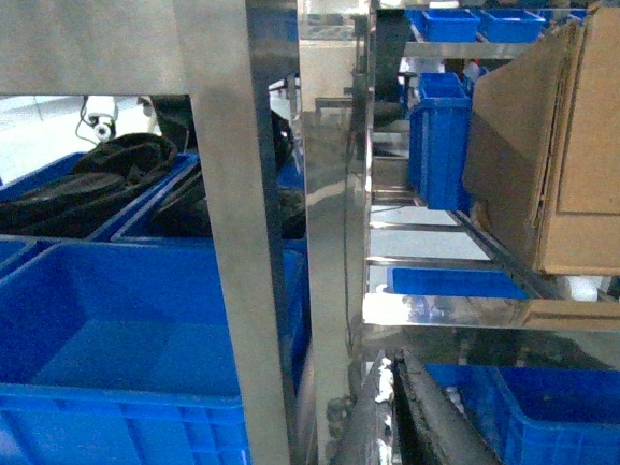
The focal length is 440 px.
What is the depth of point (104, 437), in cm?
48.0
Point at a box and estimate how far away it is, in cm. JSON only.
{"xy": [576, 182], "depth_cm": 33.4}
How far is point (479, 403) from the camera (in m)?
0.71
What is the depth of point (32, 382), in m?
0.68
